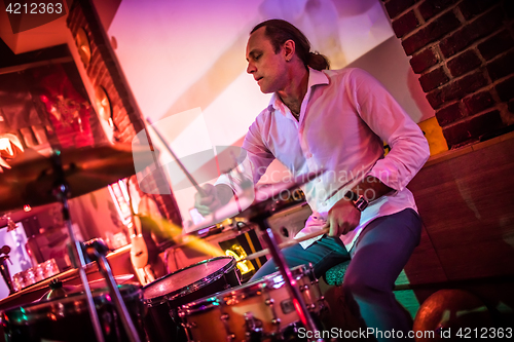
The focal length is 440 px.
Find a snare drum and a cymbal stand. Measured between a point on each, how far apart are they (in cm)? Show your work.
Snare drum: pixel (251, 309), depth: about 114.1 cm
Cymbal stand: pixel (285, 272), depth: about 103.8 cm
Offset in the image plane: about 14.5 cm
Depth offset = 114.1 - 103.8 = 10.3 cm
Distance = sqrt(offset in the image plane^2 + depth offset^2) = sqrt(14.5^2 + 10.3^2) = 17.8 cm
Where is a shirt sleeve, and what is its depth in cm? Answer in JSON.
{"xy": [390, 131], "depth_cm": 128.3}
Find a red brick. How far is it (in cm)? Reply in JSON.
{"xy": [472, 32], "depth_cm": 129.5}
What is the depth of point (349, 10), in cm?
158.7
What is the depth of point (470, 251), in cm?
134.4
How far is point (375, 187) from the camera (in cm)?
121.4
